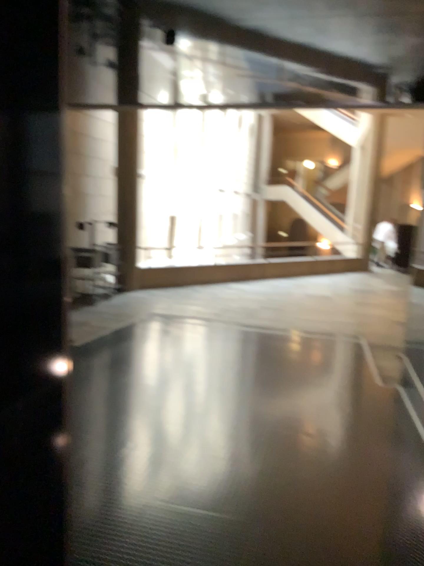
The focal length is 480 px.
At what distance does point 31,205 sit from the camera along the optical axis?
3.36 ft

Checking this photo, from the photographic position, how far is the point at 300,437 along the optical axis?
11.8 ft

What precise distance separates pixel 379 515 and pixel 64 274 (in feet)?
7.82

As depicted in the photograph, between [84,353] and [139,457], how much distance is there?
2.10 meters

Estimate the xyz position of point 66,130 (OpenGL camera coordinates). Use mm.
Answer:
(-338, 348, -1104)

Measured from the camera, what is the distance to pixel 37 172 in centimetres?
103

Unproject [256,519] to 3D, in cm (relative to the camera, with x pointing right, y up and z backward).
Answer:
(23, -125, -252)

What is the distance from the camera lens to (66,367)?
1.17 meters

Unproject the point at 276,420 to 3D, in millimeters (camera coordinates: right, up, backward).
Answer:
(515, -1130, -3900)

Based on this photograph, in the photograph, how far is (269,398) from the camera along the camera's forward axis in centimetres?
435

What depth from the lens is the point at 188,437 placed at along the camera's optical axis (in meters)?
3.50

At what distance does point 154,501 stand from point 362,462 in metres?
1.49

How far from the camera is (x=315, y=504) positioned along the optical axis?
8.88ft

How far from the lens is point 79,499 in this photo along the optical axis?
2543mm

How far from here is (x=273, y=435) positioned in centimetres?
362
